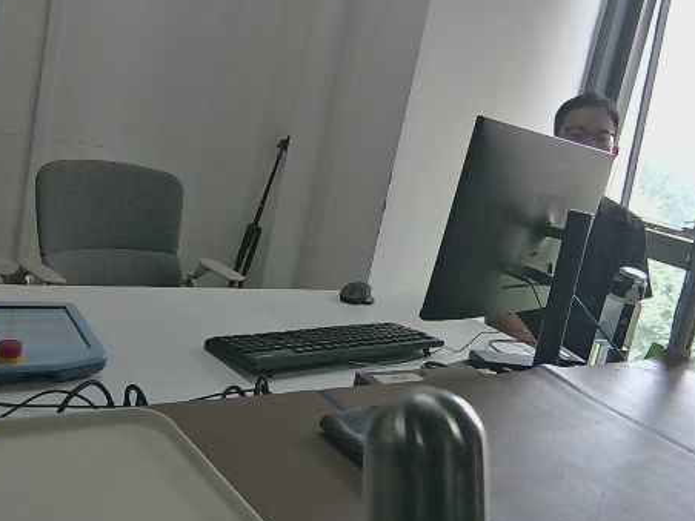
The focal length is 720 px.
- How far is the spot at pixel (295, 229) from where the picture was taken, in metres?
= 2.76
- How far away does the spot at pixel (46, 79) sit from the point where this was shot, in metres?
= 2.39
- Please determine whether the spot at pixel (174, 197) is closer to the camera than the spot at pixel (53, 300). True or false?
= false
- how far between the spot at pixel (46, 79) and the spot at pixel (538, 352)
(in metres)
= 1.90
- what is distance of the spot at pixel (362, 398) to the camera
(in metres)
= 0.82
- What depth would a depth sensor at the camera report for the spot at pixel (538, 352), in metres?
= 1.26
- distance camera the spot at pixel (458, 343)
(in metres)
= 1.47
- Work out how far the spot at pixel (174, 197) is from the spot at pixel (53, 300). (in metres)
= 1.01
